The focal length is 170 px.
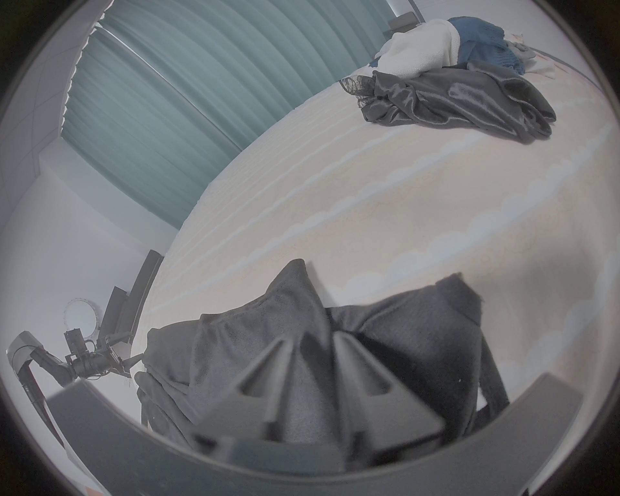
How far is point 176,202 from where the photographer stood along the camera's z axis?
1.695 metres

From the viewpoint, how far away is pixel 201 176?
4.928 ft

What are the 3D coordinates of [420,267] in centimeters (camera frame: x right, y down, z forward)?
(6.3, 1.1, 8.5)

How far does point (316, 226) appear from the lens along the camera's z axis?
153mm

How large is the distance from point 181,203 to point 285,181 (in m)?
2.188

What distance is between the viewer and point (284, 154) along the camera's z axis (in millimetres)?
340

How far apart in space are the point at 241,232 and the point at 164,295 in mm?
417

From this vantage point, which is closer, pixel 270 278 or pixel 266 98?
pixel 270 278

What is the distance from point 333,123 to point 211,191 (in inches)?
31.53

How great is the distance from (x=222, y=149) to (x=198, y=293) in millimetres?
1593

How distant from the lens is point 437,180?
10.2 centimetres

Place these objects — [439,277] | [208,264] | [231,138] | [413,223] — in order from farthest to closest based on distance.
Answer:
[231,138] > [208,264] > [413,223] > [439,277]

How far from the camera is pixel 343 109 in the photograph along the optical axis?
11.93 inches

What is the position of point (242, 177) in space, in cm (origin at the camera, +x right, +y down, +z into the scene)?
(-21.2, -22.4, 48.2)

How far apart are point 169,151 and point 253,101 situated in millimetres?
980

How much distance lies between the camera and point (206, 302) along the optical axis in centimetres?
21.2

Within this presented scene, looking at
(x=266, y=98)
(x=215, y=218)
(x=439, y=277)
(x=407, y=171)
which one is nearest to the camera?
(x=439, y=277)

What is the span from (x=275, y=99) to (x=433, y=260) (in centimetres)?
154.9

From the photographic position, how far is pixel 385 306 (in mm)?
96

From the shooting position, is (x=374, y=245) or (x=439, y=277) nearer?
(x=439, y=277)

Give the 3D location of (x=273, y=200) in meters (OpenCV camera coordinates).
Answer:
(-0.054, -0.072, 0.241)

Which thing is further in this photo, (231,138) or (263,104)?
(231,138)

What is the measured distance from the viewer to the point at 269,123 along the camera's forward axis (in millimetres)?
1185
